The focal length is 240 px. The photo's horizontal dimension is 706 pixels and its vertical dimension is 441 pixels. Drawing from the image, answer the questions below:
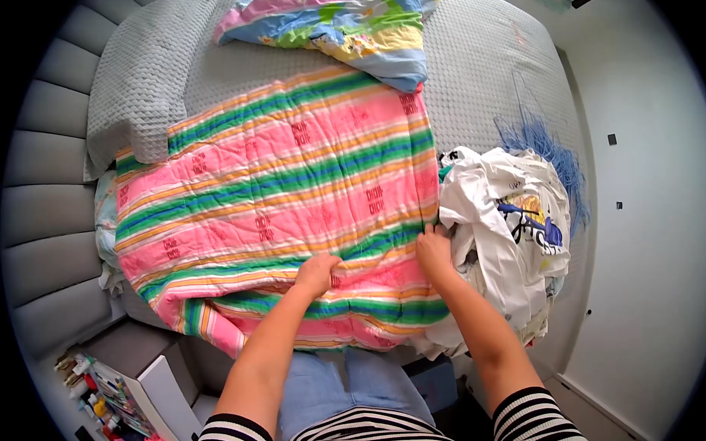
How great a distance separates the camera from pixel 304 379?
479 millimetres

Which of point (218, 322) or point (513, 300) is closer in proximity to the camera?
point (513, 300)

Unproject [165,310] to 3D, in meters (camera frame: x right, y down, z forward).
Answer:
(-0.523, 0.237, 0.466)

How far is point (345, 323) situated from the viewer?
58.7 centimetres

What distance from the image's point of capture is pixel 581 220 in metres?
0.668

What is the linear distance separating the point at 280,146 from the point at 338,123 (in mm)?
155

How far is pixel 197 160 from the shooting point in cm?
53.7

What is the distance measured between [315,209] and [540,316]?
690 millimetres

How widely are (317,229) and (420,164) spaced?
306 millimetres

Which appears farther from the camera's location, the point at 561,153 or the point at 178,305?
the point at 561,153

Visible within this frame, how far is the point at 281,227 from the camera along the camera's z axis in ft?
1.906

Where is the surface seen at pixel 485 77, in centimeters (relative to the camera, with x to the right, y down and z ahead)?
(44.2, -50.0, 61.0)

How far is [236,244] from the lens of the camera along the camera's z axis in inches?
22.69

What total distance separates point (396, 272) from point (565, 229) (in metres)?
0.496

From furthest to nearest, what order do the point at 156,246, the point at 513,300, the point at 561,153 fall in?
the point at 561,153, the point at 156,246, the point at 513,300

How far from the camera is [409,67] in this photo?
1.659ft

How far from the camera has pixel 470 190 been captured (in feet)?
1.507

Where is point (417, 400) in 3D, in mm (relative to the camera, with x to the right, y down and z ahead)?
(143, 415, 419)

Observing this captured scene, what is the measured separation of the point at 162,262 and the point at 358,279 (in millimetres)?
567

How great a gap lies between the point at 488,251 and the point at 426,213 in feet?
0.610

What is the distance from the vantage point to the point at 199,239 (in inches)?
21.95

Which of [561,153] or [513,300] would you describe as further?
[561,153]

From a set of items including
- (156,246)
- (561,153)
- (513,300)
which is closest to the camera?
(513,300)
